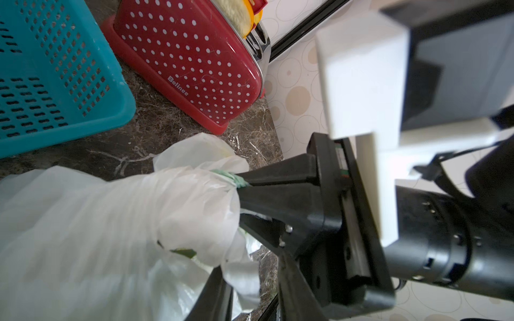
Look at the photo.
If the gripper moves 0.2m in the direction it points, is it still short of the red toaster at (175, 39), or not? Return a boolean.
true

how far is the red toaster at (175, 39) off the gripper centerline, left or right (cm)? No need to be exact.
Roughly 13cm to the left for the red toaster at (175, 39).

